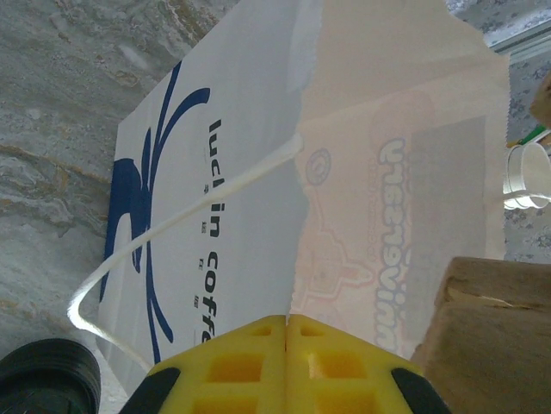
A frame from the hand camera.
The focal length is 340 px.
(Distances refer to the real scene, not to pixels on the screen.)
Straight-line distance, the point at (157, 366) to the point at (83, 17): 0.392m.
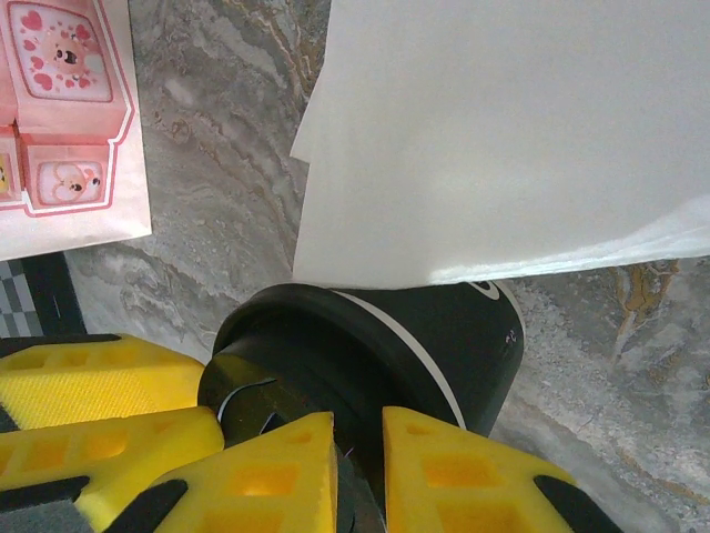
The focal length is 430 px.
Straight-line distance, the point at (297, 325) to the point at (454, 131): 0.070m.
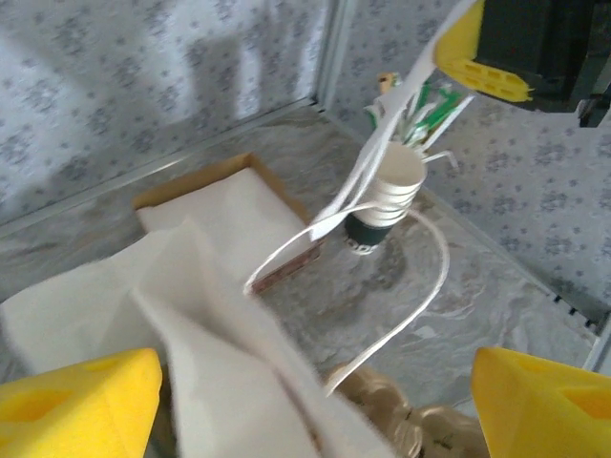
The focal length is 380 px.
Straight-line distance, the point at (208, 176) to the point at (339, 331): 0.323m.
